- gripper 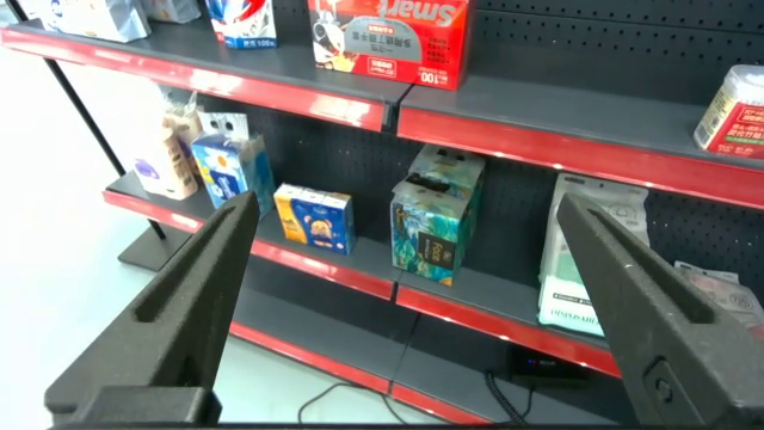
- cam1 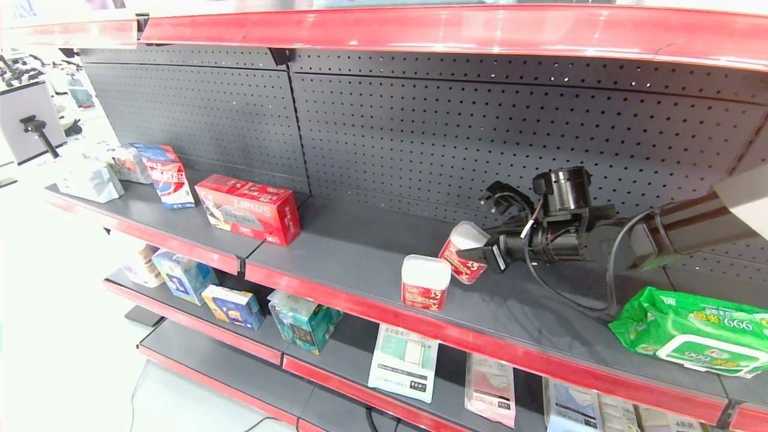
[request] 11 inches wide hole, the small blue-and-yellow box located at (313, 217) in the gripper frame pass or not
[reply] Yes
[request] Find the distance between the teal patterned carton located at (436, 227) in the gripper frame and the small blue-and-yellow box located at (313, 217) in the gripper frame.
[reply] A straight line from the teal patterned carton located at (436, 227) in the gripper frame to the small blue-and-yellow box located at (313, 217) in the gripper frame would be 10.3 inches long.
